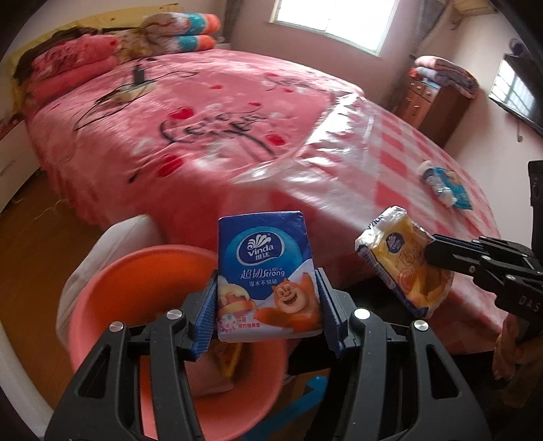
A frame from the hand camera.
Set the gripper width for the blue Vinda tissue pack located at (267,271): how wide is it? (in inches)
2.0 inches or so.
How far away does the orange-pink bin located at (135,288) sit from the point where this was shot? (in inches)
7.9 inches, roughly.
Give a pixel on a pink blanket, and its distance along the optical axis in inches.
(203,112), 19.0 inches
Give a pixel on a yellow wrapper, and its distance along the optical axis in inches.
(403,261), 4.6 inches
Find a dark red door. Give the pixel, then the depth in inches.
No dark red door in view, so I can't say.
